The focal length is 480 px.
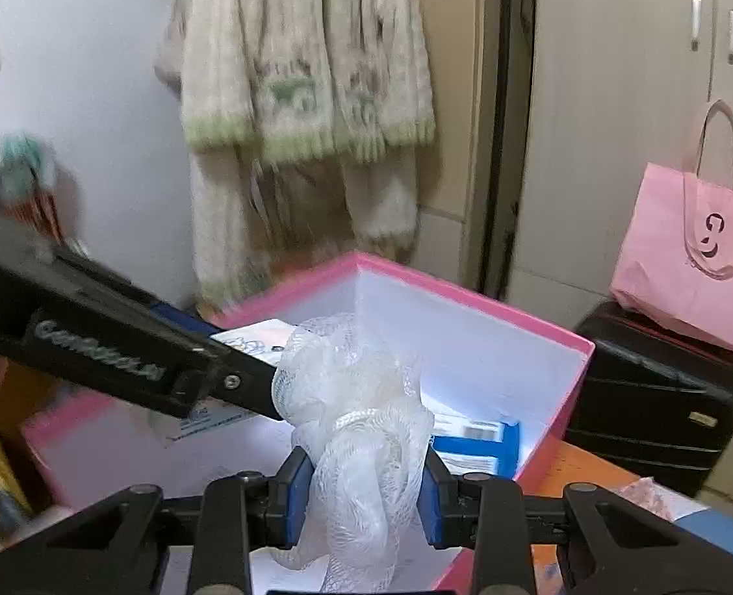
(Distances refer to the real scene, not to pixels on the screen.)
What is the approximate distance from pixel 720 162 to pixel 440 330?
0.718 m

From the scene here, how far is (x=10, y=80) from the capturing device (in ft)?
3.026

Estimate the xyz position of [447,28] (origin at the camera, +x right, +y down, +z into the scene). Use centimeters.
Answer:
(18.9, -63.8, 100.8)

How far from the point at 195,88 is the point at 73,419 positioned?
712 millimetres

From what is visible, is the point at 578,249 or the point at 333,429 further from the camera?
the point at 578,249

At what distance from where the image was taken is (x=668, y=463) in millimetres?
703

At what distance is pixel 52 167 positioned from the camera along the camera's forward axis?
1.046m

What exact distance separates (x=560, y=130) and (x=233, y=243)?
0.695m

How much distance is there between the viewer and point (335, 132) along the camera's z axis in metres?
0.935

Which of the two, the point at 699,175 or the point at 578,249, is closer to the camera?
the point at 699,175

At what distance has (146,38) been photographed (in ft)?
3.808

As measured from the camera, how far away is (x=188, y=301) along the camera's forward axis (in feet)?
5.229

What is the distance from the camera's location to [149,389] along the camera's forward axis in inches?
4.15

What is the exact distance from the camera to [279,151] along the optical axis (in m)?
0.889

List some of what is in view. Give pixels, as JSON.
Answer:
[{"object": "pink box", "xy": [570, 379]}, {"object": "white mesh bath sponge", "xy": [356, 399]}]

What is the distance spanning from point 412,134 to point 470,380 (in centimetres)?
77.9

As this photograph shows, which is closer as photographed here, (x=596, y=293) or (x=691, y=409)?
(x=691, y=409)

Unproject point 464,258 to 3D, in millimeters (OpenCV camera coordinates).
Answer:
(255, -103, 1243)
